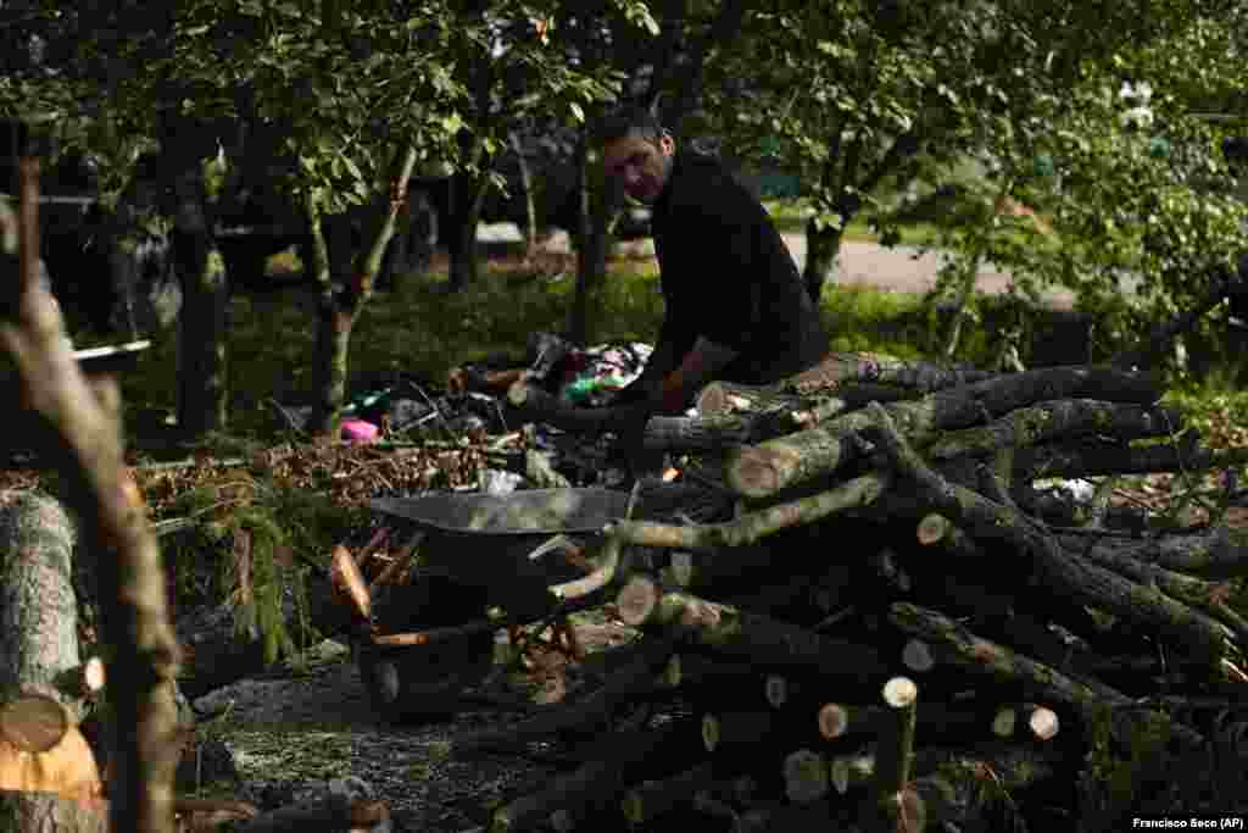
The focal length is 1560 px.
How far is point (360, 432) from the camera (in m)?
8.727
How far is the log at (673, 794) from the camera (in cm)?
405.5
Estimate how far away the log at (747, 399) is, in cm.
481.2
